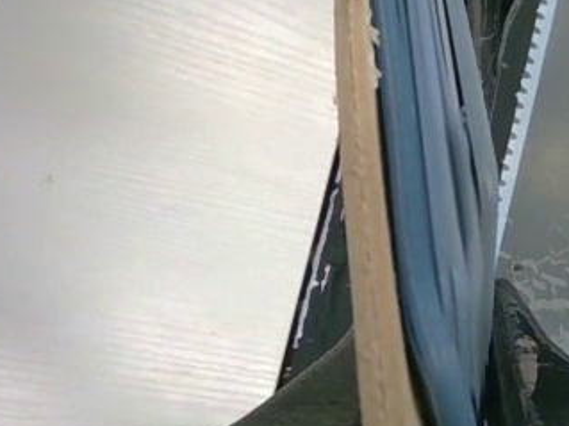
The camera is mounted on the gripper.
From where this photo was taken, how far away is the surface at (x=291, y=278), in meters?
The surface at (x=291, y=278) sits about 0.457 meters away.

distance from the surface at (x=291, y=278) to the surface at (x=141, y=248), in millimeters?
85 millimeters or so.

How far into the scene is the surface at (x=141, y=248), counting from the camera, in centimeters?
Roughly 42.8 centimeters from the viewpoint.

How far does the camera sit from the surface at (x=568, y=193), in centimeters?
It's 52.2 centimeters away.

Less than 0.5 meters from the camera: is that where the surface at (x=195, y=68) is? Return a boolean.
True

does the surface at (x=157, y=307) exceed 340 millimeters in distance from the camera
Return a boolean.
True

